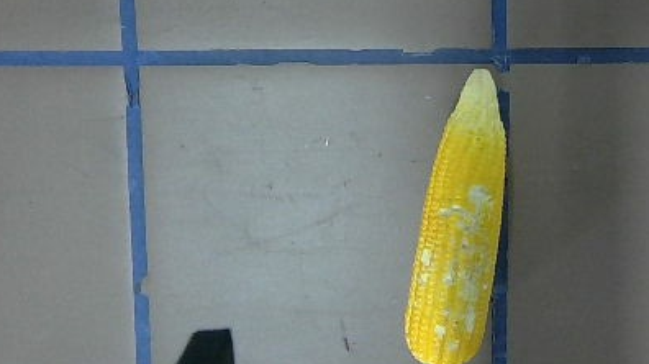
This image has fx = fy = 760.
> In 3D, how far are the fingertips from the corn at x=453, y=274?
11.9in.
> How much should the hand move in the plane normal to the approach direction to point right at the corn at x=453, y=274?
Right: 0.6in, down: 3.8in.
